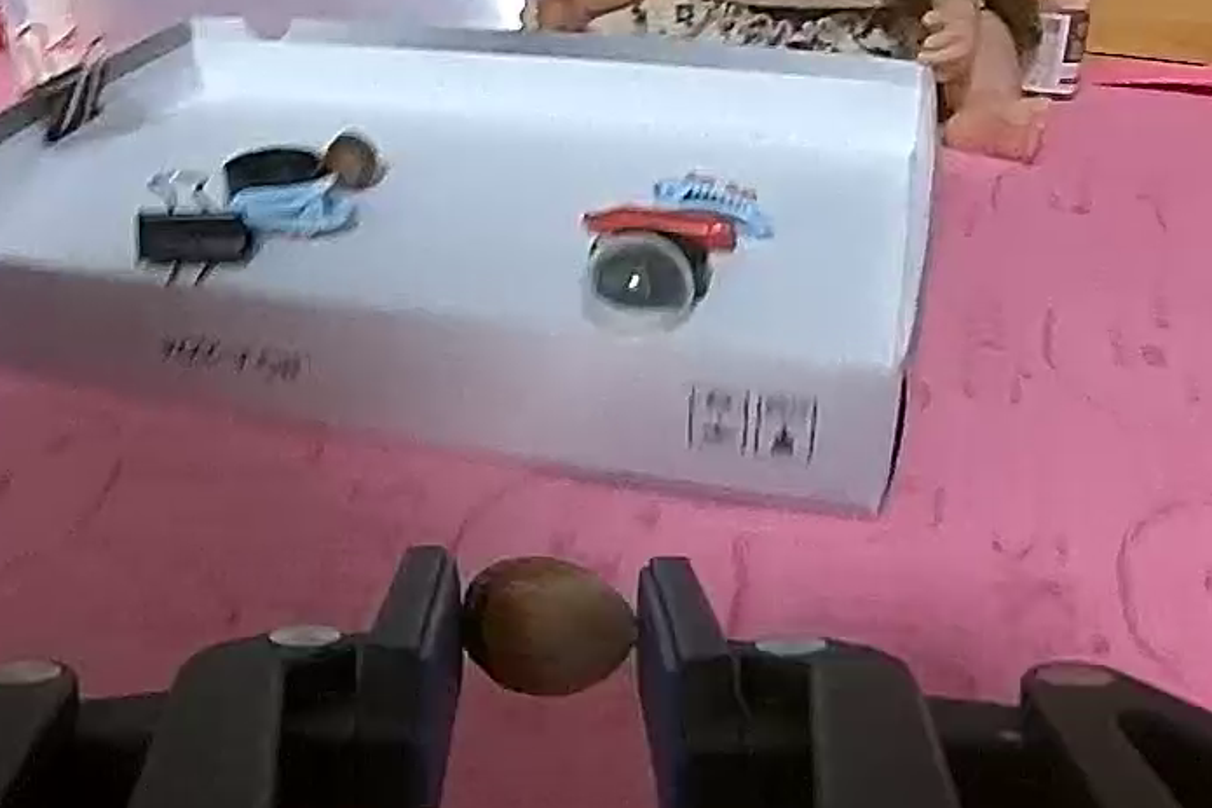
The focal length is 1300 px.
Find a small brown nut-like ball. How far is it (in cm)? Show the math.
Location: (553, 627)
Edge pixels: (551, 557), (551, 698)
Apparent span = 698 - 557 = 141 px
Actual span ≈ 1.5 cm
Distance = focal length · actual span / apparent span = 1300 · 1.5 / 141 = 13.8 cm
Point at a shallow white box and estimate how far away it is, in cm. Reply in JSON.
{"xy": [386, 362], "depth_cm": 28.6}
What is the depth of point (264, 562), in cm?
25.6
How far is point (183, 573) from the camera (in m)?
0.252
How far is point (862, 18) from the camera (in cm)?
51.0
